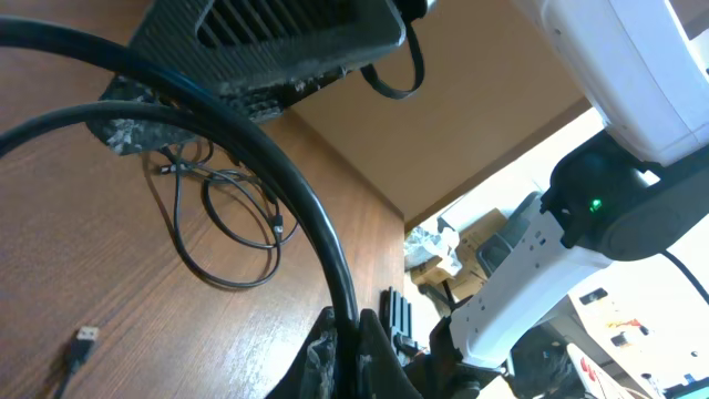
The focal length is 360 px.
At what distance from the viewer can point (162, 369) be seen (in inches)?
12.88

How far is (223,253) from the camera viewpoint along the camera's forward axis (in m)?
0.461

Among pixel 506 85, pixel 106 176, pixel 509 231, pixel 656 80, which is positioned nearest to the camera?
pixel 656 80

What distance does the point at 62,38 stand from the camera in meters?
0.074

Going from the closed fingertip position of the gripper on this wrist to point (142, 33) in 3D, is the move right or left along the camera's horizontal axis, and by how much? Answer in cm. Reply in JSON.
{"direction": "left", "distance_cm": 5.0}

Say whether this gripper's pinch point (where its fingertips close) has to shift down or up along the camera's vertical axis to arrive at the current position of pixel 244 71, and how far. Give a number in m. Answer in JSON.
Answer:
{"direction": "up", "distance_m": 0.068}

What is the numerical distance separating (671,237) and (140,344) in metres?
0.468

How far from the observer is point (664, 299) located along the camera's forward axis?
2.208m

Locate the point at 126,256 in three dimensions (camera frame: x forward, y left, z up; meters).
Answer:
(0.369, 0.237, -0.058)

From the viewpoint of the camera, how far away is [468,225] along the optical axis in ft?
8.744

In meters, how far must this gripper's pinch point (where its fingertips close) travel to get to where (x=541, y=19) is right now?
0.227

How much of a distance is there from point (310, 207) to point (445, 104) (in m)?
0.805

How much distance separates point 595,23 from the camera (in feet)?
0.702

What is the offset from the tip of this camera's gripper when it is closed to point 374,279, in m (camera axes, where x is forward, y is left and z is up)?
(0.586, -0.037, -0.116)

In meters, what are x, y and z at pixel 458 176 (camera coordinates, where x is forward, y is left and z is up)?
(0.909, -0.258, 0.060)

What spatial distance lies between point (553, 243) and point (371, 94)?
1.956ft

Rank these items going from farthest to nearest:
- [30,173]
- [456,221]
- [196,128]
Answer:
[456,221]
[30,173]
[196,128]

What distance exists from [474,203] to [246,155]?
2661mm

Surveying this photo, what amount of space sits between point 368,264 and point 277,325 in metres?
0.277

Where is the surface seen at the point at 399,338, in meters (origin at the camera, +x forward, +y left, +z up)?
(0.569, -0.069, -0.219)

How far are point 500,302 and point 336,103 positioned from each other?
620 millimetres

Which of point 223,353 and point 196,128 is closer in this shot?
point 196,128

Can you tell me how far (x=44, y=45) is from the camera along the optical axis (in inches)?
2.93

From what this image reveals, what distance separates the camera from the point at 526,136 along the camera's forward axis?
2.736 ft

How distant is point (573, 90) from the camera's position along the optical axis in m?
0.772

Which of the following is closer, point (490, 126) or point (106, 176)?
point (106, 176)

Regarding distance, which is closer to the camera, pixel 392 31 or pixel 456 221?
pixel 392 31
